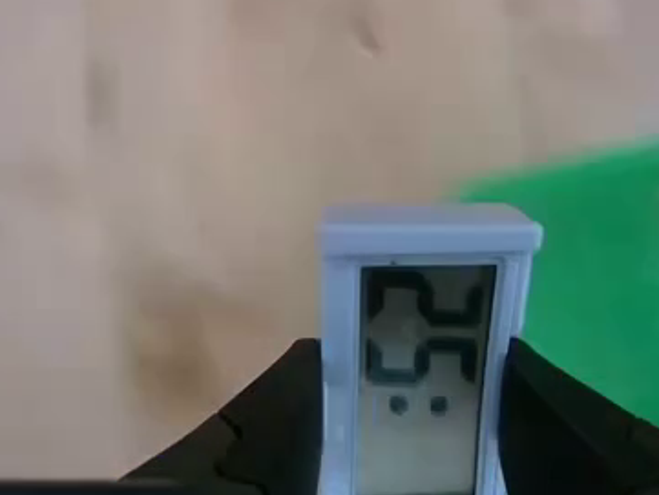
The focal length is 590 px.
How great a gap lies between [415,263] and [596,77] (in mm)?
168

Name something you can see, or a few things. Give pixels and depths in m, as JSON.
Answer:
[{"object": "small white digital clock", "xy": [426, 368], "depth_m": 0.099}, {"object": "case", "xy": [334, 422], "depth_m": 0.099}]

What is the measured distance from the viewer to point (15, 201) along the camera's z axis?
18.4cm

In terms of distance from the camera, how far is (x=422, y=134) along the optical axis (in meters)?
0.207

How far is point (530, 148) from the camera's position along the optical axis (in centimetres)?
21.4

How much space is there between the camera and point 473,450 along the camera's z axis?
102 millimetres

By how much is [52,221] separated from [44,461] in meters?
0.073

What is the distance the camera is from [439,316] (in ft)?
0.317

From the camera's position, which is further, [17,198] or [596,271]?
[596,271]

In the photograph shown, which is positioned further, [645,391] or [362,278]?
[645,391]

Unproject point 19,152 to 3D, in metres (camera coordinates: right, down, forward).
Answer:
(-0.095, -0.029, 0.185)

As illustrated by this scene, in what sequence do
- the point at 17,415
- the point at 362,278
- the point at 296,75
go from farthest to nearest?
the point at 296,75 > the point at 17,415 > the point at 362,278

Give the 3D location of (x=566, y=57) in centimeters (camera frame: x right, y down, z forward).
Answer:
(8.9, -7.1, 21.9)

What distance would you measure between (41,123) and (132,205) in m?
0.037

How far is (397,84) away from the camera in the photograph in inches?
8.14

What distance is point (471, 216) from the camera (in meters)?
0.097

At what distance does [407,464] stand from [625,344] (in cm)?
14.0

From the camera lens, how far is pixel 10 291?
18.2 centimetres
